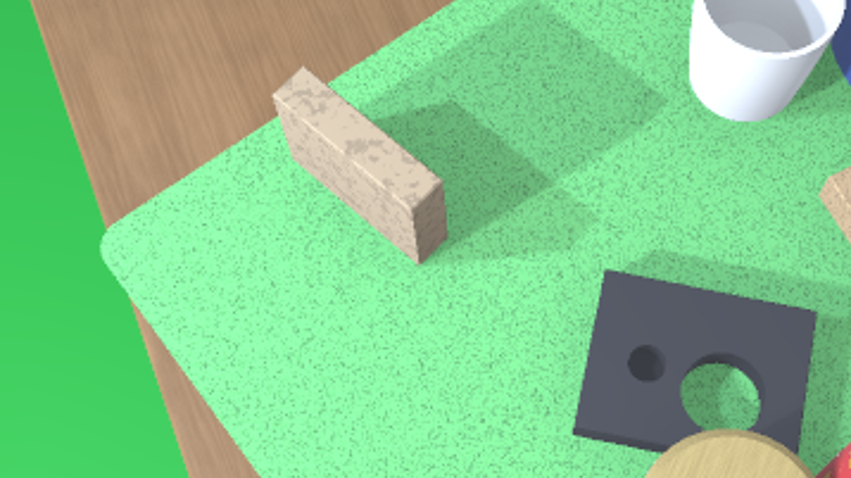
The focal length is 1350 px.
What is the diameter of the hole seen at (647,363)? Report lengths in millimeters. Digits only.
18
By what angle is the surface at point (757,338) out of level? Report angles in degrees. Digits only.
0
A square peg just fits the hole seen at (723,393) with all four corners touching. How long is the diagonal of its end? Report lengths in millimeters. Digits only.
39
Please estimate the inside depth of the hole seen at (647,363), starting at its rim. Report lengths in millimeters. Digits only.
11
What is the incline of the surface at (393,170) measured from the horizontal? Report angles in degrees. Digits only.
0
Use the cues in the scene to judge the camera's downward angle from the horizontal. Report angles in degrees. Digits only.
67
